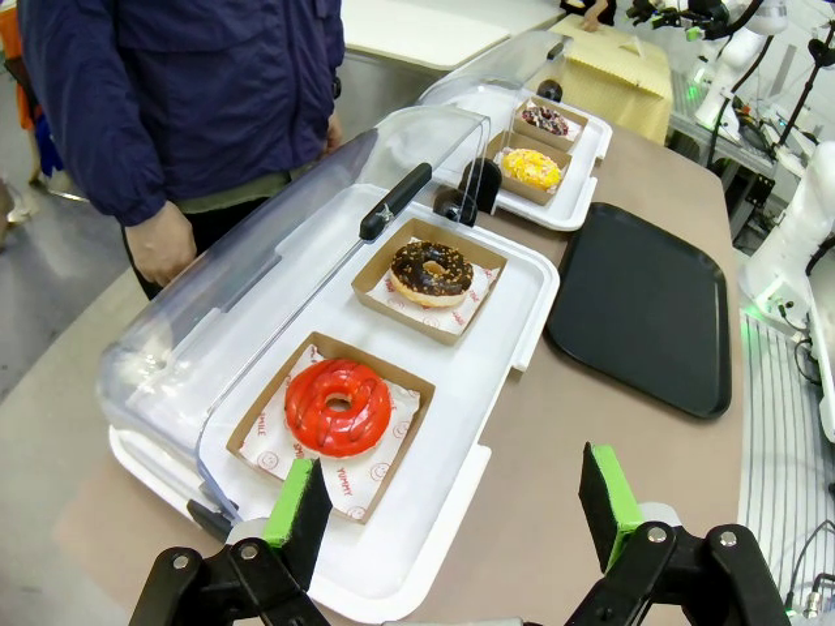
how wide the chocolate donut @ x=431, y=273 is? (Unit: cm)
8.9
What does the red donut @ x=322, y=429 measure across? (Unit: cm)
9.1
the depth at the red donut @ x=322, y=429? (Unit: cm)
37.8
Need to know the nearer one: the chocolate donut @ x=431, y=273 or the white tray @ x=379, y=566.
white tray
